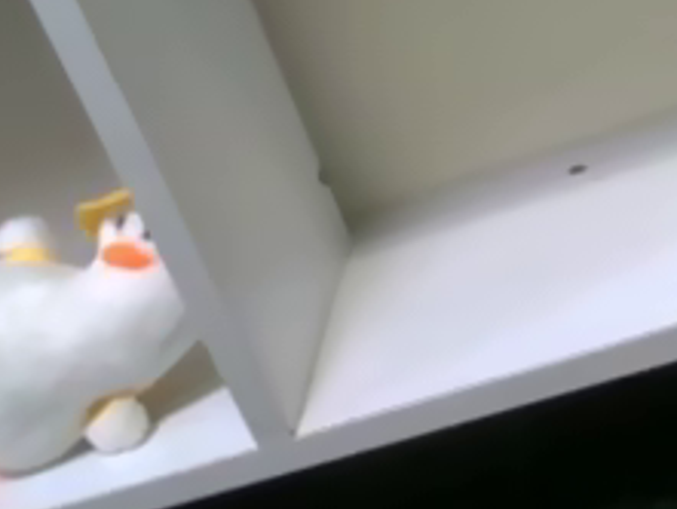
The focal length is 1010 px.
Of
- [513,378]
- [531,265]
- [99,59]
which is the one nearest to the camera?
[99,59]

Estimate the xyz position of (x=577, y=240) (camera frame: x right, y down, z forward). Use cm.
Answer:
(9.0, -0.5, 37.1)

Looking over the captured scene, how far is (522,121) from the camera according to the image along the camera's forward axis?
0.47m

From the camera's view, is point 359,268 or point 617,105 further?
point 617,105

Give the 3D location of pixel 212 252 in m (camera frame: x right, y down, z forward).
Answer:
(-0.037, 0.000, 0.310)

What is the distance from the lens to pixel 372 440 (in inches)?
12.43

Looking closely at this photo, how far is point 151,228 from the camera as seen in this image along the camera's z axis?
0.981 feet

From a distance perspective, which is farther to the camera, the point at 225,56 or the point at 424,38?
the point at 424,38

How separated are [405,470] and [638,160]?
0.17 meters

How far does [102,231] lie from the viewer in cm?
35.4

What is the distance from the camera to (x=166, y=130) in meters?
0.31

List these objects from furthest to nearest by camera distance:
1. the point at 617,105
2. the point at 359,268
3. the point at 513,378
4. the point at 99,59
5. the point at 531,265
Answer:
1. the point at 617,105
2. the point at 359,268
3. the point at 531,265
4. the point at 513,378
5. the point at 99,59

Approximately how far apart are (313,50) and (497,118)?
0.296ft

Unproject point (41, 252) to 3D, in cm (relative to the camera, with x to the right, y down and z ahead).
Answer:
(-10.7, 0.0, 38.2)

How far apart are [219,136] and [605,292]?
14.0cm

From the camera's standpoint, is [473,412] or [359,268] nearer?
[473,412]

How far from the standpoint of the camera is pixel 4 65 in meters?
0.45

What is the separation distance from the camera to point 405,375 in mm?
326

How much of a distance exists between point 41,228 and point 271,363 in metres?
0.12

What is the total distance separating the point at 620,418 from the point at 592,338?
117mm

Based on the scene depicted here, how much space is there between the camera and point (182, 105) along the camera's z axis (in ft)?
1.07

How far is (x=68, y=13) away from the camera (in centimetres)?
27.6

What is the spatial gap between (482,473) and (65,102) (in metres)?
0.24
